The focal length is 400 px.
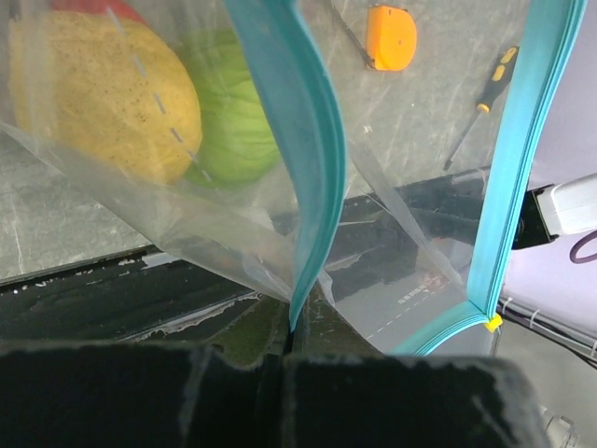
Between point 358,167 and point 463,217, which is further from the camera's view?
point 463,217

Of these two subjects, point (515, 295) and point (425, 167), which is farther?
point (515, 295)

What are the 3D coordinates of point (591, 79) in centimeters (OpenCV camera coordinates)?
(46.6, -22.9, 61.2)

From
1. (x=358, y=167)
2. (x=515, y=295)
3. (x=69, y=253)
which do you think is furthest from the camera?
(x=515, y=295)

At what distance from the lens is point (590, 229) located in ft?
1.314

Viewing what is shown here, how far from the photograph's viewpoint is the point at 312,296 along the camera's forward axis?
0.109 m

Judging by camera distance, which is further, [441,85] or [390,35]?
[441,85]

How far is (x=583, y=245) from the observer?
0.671 meters

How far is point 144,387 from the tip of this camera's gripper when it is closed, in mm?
118

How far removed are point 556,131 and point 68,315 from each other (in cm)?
74.8

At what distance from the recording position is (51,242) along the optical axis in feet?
0.881

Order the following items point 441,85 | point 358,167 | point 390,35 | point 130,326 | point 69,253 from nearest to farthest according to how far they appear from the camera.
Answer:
point 69,253 → point 130,326 → point 390,35 → point 358,167 → point 441,85

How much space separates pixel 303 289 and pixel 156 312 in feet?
0.838

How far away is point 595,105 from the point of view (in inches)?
24.21

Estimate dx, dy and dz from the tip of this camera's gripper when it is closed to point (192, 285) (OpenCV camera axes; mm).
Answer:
(-90, 33, 193)

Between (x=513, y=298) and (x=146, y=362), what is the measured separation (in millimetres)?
885

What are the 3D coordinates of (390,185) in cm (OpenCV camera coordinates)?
(10.9, -4.6, 47.4)

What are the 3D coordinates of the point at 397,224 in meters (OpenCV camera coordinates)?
(0.124, 0.001, 0.496)

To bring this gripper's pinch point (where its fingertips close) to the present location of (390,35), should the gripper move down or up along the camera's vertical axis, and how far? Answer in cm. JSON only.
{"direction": "up", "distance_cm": 19.8}

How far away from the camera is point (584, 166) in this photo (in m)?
0.645

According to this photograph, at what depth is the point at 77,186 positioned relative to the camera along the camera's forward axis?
0.268 meters

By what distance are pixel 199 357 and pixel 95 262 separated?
0.288 metres

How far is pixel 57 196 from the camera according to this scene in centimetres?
26.3

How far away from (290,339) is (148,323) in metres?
0.271

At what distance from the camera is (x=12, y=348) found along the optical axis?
0.035m

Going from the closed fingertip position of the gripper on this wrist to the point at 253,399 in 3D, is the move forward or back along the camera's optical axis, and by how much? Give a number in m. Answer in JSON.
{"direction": "back", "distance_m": 0.102}

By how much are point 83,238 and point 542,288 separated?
0.776 metres
